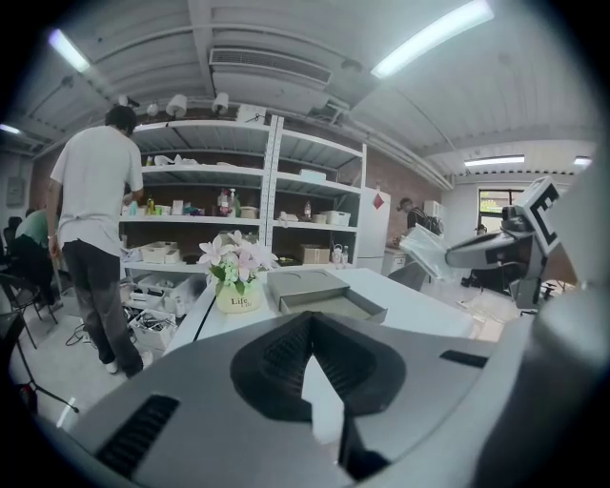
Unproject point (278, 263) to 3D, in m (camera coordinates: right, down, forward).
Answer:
(-0.272, 0.193, 1.361)

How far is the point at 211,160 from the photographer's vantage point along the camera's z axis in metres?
1.415

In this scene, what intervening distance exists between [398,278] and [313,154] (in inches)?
63.35

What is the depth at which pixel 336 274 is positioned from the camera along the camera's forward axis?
0.691 metres

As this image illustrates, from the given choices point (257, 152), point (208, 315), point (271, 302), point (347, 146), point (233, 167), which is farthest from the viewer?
point (347, 146)

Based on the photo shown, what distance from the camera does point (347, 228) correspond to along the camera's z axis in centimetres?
146.0

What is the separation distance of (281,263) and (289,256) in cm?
22.2

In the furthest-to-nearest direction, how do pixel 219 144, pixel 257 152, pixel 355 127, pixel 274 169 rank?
pixel 355 127, pixel 257 152, pixel 219 144, pixel 274 169

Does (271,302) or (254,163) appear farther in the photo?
(254,163)

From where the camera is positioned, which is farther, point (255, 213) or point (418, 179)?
point (418, 179)

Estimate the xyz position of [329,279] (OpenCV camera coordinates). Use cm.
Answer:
(7.9, 12.8, 49.7)

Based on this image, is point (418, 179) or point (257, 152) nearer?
point (257, 152)

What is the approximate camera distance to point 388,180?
2.469m

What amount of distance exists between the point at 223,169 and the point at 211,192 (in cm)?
67.4

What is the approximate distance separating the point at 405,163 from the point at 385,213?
1.817 metres

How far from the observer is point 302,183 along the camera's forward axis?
4.352 ft

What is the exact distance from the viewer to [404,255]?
210.3 cm

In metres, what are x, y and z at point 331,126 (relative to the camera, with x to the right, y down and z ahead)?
(0.347, -1.694, 1.722)

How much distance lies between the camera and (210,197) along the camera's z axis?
1.484 m

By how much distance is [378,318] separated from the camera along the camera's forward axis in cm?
31.1

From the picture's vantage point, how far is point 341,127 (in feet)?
5.677

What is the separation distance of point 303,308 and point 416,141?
139.43 inches

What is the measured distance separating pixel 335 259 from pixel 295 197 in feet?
3.176
